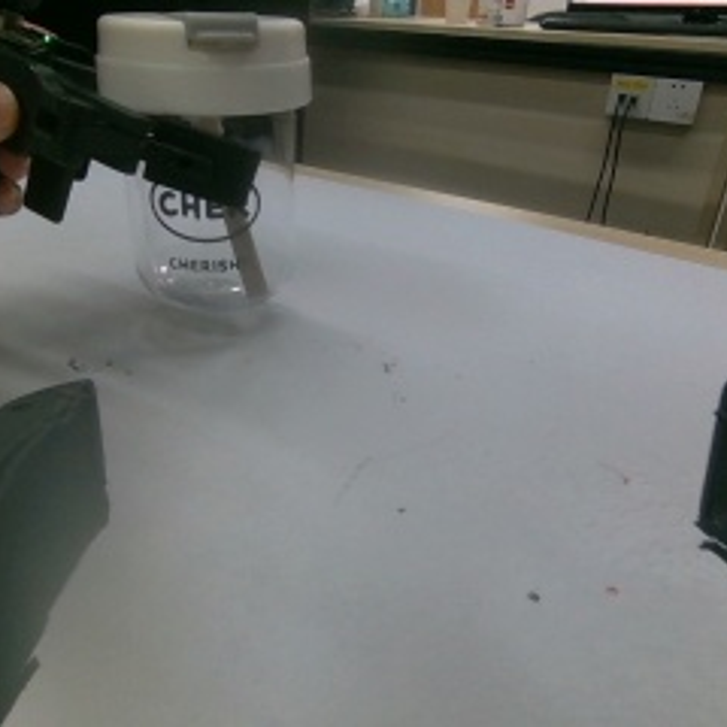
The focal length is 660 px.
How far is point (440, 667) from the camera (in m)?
0.156
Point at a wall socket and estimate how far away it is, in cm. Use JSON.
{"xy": [664, 98], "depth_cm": 130.6}
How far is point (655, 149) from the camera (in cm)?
136.9
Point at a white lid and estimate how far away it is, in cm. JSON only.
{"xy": [186, 65], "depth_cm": 22.8}
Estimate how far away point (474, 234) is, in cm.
42.9
